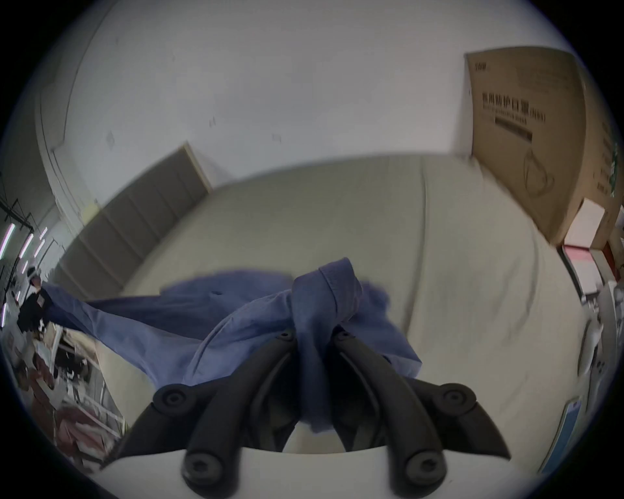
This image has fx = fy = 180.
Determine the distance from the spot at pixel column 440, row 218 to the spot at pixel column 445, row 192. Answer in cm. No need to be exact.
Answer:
13 cm
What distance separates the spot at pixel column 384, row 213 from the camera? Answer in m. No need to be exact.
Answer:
0.38 m
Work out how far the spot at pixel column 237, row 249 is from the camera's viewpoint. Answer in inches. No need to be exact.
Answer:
17 in
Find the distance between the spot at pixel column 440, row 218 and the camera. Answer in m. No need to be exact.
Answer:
0.32 m
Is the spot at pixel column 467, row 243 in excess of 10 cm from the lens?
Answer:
yes
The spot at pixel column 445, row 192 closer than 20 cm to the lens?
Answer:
no
